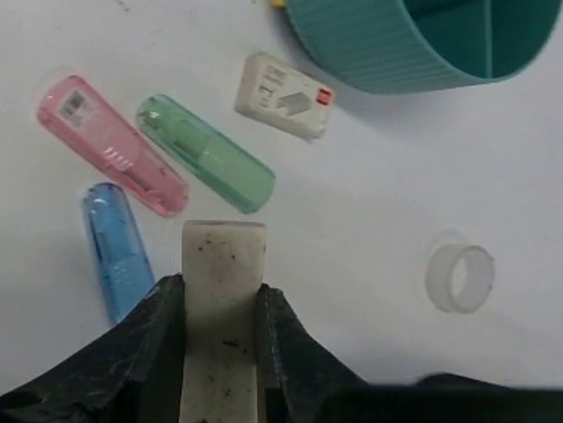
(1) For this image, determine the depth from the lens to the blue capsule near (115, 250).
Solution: about 10.7 in
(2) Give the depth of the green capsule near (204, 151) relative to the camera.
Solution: about 11.8 in
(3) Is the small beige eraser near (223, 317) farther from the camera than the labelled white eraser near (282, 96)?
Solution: no
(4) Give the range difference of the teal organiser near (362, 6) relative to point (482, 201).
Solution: about -7.2 in
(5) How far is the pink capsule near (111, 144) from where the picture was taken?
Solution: about 10.6 in
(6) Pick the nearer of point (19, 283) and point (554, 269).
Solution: point (19, 283)
